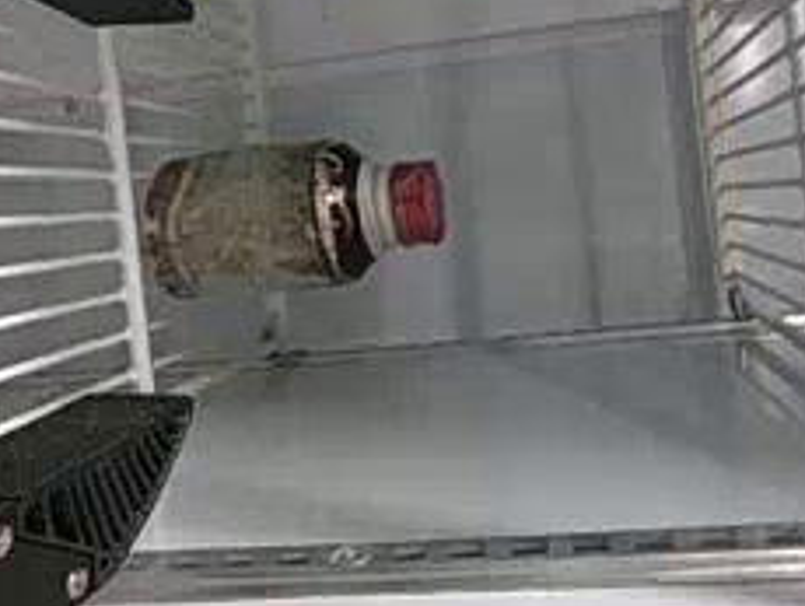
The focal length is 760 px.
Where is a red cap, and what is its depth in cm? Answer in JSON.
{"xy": [418, 204], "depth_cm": 32.6}
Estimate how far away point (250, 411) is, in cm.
35.4
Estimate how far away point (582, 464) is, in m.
0.240
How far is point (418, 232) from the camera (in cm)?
32.9
